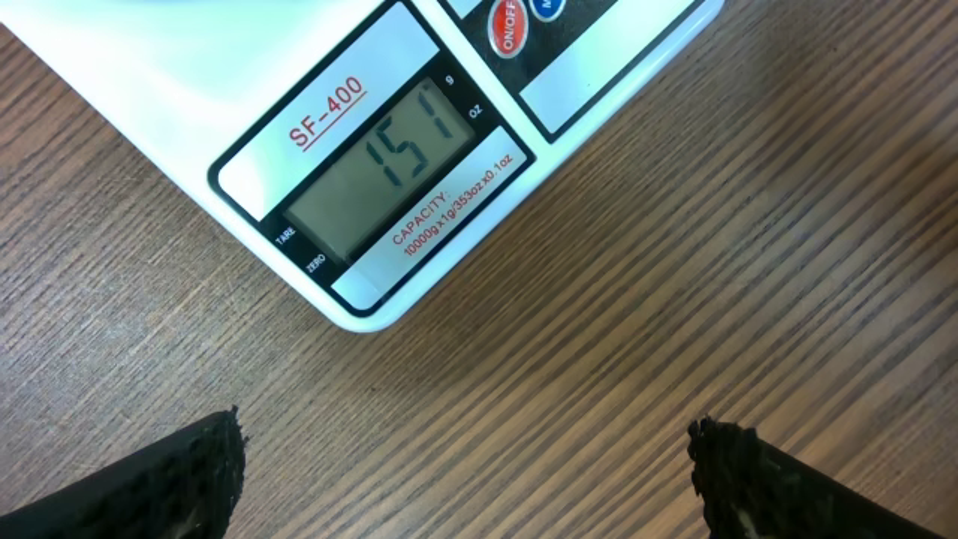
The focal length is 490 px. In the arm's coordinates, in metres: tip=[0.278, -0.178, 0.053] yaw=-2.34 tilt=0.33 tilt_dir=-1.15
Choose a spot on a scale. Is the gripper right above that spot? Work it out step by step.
Scale: pixel (357, 122)
Spot straight below the gripper: (452, 343)
Gap right in the image: about -0.027 m
Gap up in the image: about 0.066 m
Image right, in the arm's axes = (cos(yaw), sin(yaw)) = (cos(-2.34), sin(-2.34)) = (-0.696, -0.718)
Image up, in the arm's axes = (-sin(yaw), cos(yaw)) = (0.718, -0.696)
Move = gap right * image right + gap up * image up = -0.027 * (-0.696, -0.718) + 0.066 * (0.718, -0.696) = (0.066, -0.027) m
New position = tip + move = (0.278, -0.178) + (0.066, -0.027) = (0.344, -0.205) m
Distance to move = sqrt(0.066^2 + (-0.027)^2) = 0.071 m
Lined up (within 0.02 m)? 0.071 >= 0.02, so no
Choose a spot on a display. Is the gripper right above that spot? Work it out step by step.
Display: pixel (416, 135)
Spot straight below the gripper: (452, 343)
Gap right in the image: about -0.011 m
Gap up in the image: about 0.063 m
Image right, in the arm's axes = (cos(yaw), sin(yaw)) = (cos(-2.34), sin(-2.34)) = (-0.696, -0.718)
Image up, in the arm's axes = (-sin(yaw), cos(yaw)) = (0.718, -0.696)
Move = gap right * image right + gap up * image up = -0.011 * (-0.696, -0.718) + 0.063 * (0.718, -0.696) = (0.053, -0.036) m
New position = tip + move = (0.278, -0.178) + (0.053, -0.036) = (0.331, -0.214) m
Distance to move = sqrt(0.053^2 + (-0.036)^2) = 0.064 m
Lined up (within 0.02 m)? 0.064 >= 0.02, so no
